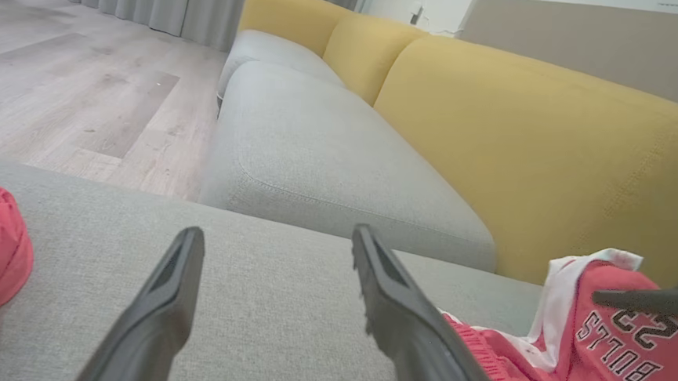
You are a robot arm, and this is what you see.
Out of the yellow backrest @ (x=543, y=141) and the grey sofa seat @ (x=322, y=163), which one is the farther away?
The yellow backrest.

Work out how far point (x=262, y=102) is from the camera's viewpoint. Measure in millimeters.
952 millimeters.

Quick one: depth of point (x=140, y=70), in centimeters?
200.1 centimeters.

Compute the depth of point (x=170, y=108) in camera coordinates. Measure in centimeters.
166.8 centimeters.

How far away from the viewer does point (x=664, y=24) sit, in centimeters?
103.3 centimeters.

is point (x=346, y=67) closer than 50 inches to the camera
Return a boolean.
False

